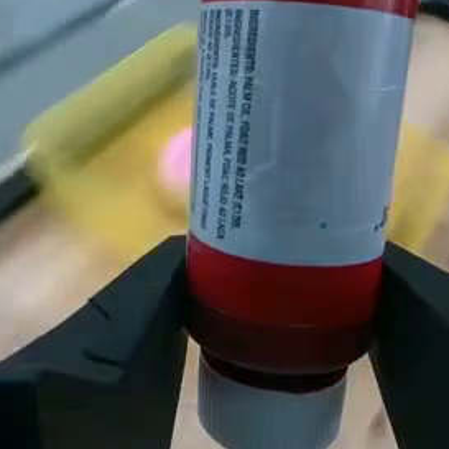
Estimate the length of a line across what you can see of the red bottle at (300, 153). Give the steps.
Real span ≈ 3.0 cm
Edges: (193, 148), (393, 159)
Span in the image = √((393 - 193)² + (159 - 148)²) = 200 px
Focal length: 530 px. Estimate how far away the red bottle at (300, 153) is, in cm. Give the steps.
Distance = focal length · real span / span in the image = 530 · 3.0 / 200 = 8.0 cm
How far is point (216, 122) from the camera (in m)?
0.079
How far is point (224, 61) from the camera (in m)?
0.077
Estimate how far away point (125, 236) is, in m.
0.378
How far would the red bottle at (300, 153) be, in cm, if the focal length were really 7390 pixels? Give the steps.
Distance = focal length · real span / span in the image = 7390 · 3.0 / 200 = 110.8 cm
